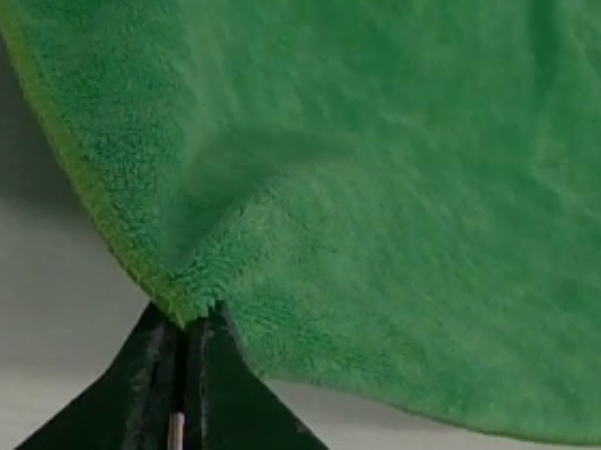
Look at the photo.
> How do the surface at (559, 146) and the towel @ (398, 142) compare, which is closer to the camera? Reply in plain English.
Between the surface at (559, 146) and the towel @ (398, 142), the one more in the foreground is the towel @ (398, 142).
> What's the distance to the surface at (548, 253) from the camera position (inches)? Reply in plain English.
Seen from the camera, the surface at (548, 253) lies at a depth of 16.8 in.
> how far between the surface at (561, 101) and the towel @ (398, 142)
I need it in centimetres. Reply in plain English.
The real-world distance between the surface at (561, 101) and the towel @ (398, 142) is approximately 13.8 cm.
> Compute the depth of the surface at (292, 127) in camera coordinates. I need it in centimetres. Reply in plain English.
The camera sees the surface at (292, 127) at a depth of 31.4 cm.
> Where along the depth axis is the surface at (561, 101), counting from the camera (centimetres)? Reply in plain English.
The surface at (561, 101) is at a depth of 45.5 cm.
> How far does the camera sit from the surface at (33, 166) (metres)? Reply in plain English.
Measured from the camera, the surface at (33, 166) is 0.267 m away.
